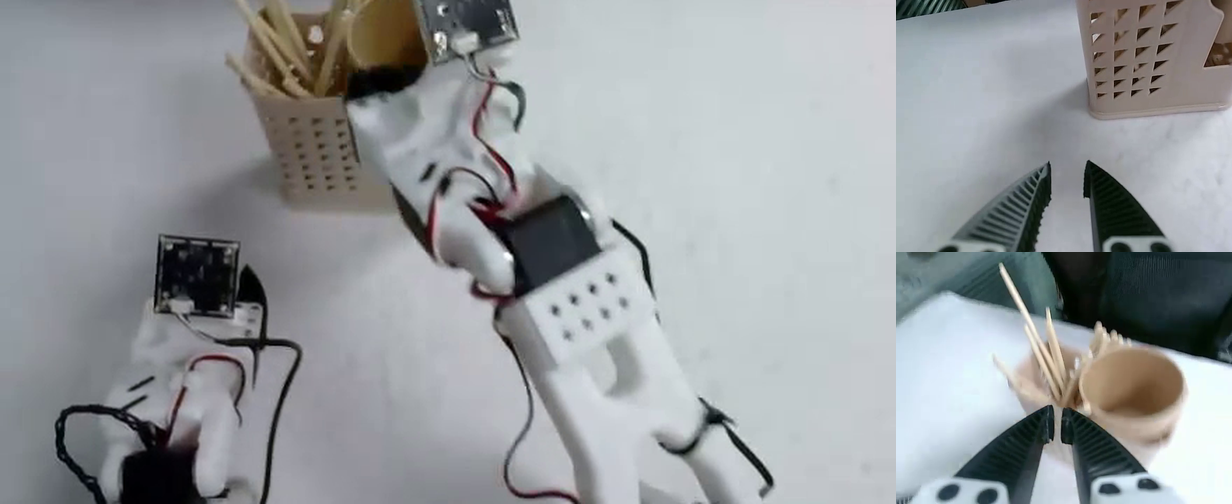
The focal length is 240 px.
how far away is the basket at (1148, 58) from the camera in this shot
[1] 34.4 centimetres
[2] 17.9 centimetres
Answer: 2
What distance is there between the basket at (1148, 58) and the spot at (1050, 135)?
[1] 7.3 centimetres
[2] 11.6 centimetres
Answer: 2
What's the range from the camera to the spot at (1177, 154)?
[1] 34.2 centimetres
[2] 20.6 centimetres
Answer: 2
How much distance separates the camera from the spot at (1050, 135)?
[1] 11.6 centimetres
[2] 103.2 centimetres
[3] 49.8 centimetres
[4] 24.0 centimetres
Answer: 4
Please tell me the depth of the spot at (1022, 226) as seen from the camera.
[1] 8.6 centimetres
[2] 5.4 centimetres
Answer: 1
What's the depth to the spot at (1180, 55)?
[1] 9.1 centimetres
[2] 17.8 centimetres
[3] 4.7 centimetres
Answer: 2
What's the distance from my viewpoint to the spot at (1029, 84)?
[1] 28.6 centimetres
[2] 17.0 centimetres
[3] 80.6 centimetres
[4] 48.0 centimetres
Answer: 1
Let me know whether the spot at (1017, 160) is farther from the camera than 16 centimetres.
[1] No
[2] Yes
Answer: 2
